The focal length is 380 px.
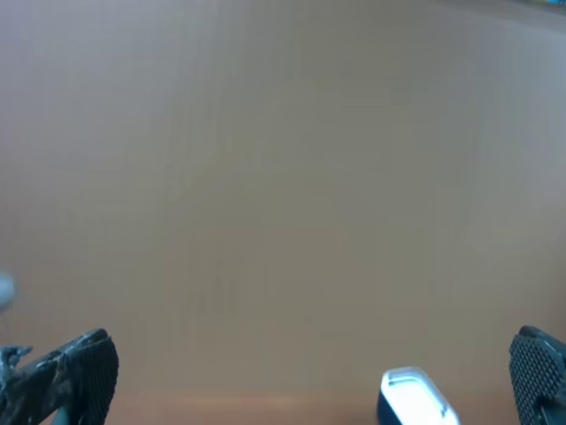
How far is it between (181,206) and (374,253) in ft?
1.134

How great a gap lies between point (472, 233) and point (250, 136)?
17.54 inches

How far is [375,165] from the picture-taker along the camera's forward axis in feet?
2.176

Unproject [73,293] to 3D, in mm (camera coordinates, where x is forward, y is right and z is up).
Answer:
(651, -340, -132)

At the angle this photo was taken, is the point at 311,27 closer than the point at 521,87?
Yes

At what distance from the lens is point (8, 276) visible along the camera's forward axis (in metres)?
0.641

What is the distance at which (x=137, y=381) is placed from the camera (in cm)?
67.9

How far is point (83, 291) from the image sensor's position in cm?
65.2

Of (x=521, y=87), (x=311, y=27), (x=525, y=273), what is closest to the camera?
(x=311, y=27)

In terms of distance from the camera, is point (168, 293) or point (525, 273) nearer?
point (168, 293)

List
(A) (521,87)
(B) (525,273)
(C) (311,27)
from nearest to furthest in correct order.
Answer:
1. (C) (311,27)
2. (A) (521,87)
3. (B) (525,273)

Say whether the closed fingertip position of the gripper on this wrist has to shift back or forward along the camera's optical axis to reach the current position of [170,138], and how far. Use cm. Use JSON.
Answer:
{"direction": "forward", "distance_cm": 53.6}

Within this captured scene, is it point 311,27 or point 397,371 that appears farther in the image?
point 397,371

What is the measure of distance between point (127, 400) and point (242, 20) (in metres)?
0.648

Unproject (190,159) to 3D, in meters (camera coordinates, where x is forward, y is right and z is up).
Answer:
(0.638, -0.149, 0.085)

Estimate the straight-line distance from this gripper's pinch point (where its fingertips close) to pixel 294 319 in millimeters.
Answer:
614

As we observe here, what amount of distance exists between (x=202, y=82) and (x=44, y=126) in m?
0.249

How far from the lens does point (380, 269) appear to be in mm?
690

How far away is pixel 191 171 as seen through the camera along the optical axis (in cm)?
64.1

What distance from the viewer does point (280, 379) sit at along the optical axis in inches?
27.56

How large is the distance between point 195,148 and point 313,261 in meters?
0.276

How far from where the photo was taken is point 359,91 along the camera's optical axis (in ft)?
2.104

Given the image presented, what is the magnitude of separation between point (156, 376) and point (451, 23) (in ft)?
2.615

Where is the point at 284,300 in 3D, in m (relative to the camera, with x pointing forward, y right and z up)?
(0.683, 0.004, -0.156)

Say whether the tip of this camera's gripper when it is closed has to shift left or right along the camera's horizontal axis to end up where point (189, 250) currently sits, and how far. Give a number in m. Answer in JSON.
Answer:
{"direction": "left", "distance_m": 0.163}

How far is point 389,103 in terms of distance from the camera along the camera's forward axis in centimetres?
64.8

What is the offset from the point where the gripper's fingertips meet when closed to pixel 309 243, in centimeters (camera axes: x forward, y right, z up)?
(57.9, 4.0, -2.1)
